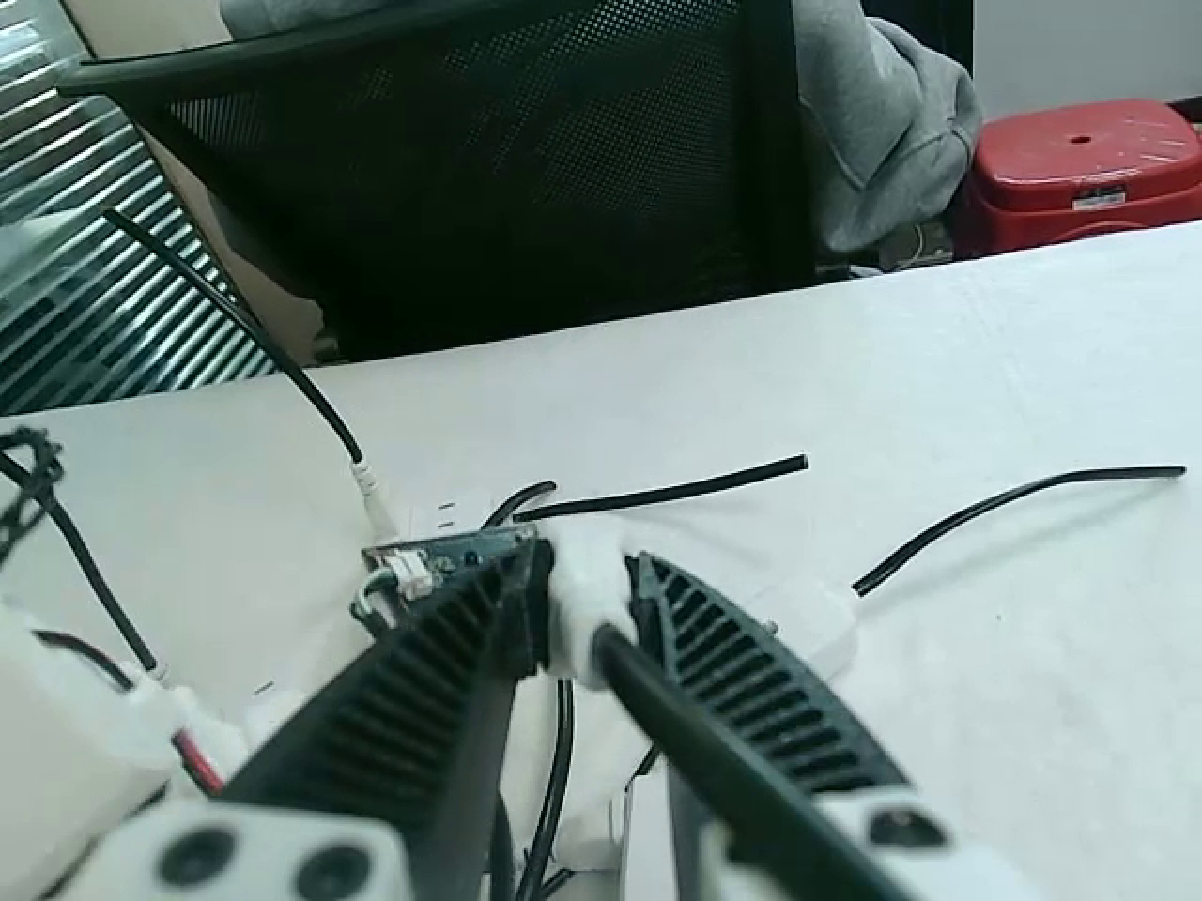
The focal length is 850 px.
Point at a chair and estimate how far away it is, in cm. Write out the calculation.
Position in the image: (468, 169)
Edge pixels: (201, 180), (806, 180)
Apparent size = 806 − 201 = 605 px
Physical size ≈ 39.7 cm
Depth = focal length × physical size ÷ apparent size = 850 × 39.7 ÷ 605 = 55.8 cm
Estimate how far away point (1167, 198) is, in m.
0.80
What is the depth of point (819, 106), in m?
0.54
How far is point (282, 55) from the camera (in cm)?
46.9
